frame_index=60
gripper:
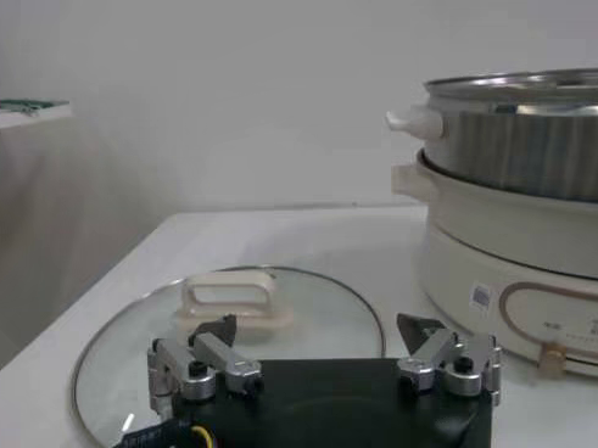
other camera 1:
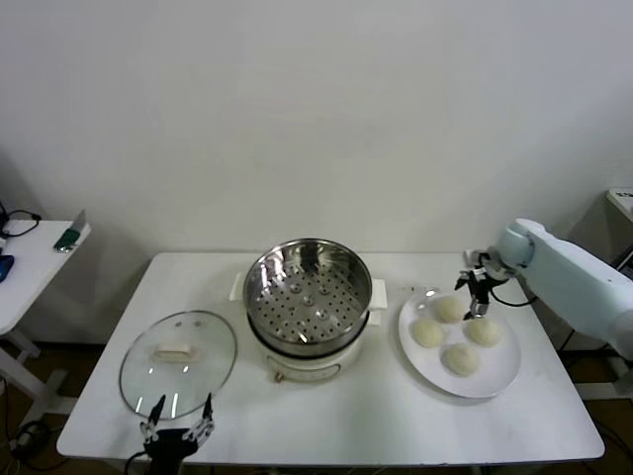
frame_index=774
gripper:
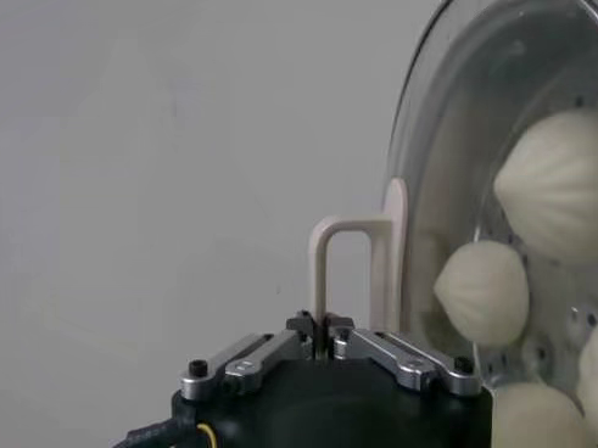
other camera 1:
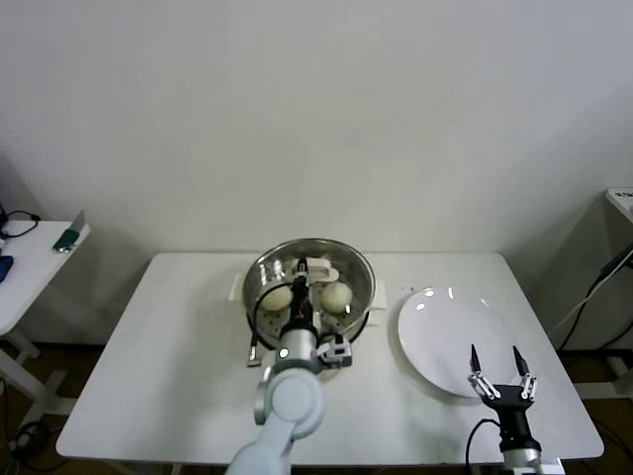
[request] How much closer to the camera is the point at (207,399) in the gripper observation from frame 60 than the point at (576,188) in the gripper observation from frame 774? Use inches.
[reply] 1.6 in
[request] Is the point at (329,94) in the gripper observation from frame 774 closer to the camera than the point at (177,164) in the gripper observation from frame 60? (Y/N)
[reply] Y
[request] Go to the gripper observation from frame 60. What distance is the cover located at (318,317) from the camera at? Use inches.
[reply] 16.4 in
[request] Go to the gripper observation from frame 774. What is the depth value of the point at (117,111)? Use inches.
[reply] 19.3 in
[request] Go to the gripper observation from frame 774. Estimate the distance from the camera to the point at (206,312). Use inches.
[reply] 20.4 in
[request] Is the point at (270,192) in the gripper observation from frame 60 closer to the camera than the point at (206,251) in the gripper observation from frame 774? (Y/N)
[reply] N
